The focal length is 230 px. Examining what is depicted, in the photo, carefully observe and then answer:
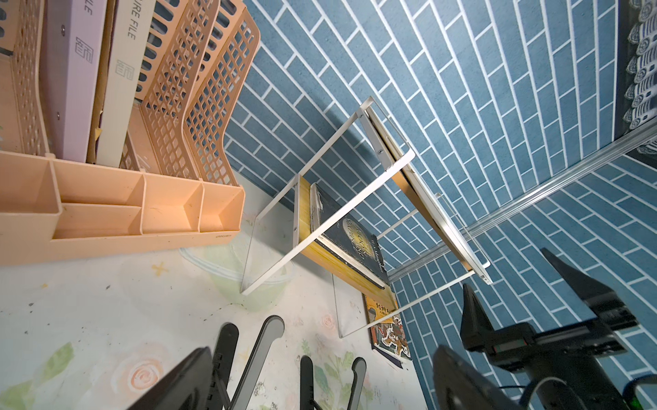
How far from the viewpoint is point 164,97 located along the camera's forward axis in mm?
435

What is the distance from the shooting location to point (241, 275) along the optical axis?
44.9 centimetres

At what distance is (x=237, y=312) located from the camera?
0.402 metres

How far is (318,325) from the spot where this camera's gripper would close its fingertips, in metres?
0.477

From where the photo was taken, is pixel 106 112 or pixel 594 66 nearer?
pixel 106 112

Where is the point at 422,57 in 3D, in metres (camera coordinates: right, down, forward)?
(0.225, -0.335, 0.513)

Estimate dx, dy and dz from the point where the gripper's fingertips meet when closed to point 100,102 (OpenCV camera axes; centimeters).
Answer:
(-21.3, -15.4, 12.6)

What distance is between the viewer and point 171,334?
31.3cm

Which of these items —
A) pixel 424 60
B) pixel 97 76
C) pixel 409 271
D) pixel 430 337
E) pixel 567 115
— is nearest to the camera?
pixel 97 76

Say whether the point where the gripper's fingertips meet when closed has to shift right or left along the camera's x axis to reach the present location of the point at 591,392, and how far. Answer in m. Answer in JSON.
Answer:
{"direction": "right", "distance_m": 0.213}

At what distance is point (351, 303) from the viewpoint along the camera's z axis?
27.23 inches

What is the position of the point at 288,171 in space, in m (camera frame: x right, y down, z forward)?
(-0.099, -0.124, 0.670)

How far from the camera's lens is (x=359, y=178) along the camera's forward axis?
70.9 centimetres

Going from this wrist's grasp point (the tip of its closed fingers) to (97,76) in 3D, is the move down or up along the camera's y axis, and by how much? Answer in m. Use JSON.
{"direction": "up", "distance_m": 0.169}

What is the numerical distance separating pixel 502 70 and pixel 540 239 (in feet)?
1.678

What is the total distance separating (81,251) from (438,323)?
0.955 metres

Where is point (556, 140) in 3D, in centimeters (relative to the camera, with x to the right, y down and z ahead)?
(70.0, -21.4, 68.5)

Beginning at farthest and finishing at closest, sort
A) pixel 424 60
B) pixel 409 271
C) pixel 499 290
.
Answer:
pixel 409 271
pixel 499 290
pixel 424 60

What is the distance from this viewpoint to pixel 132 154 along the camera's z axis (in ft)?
1.013

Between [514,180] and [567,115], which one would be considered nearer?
[567,115]

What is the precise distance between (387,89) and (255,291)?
0.522m

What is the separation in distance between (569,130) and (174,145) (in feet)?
3.347

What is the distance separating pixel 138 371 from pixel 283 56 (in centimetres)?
55.5

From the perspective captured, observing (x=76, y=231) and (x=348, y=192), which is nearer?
(x=76, y=231)

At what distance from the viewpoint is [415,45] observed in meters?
0.498

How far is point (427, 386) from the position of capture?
0.772m

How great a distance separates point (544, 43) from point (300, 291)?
0.772 metres
